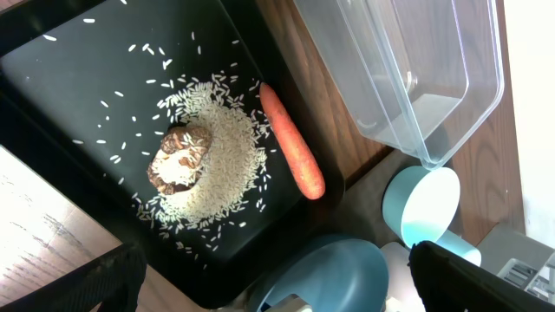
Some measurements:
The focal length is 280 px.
distance from camera to the point at column 439, row 73?
A) 33 centimetres B) 18 centimetres
A
distance camera the point at column 419, row 222
A) 42 centimetres B) 92 centimetres C) 9 centimetres D) 19 centimetres
A
Find the distance between the point at column 389, row 129 and the camera.
A) 28 centimetres B) 59 centimetres
A
Is it the case that the point at column 31, row 38 is closer to the camera than the point at column 540, row 78?
A) Yes B) No
A
The point at column 495, row 226 nearer to the lens than the point at column 94, row 266?
A) No B) Yes
A
how far the point at column 495, row 226 from the point at column 419, row 222
A) 33 centimetres B) 10 centimetres C) 18 centimetres D) 5 centimetres
A
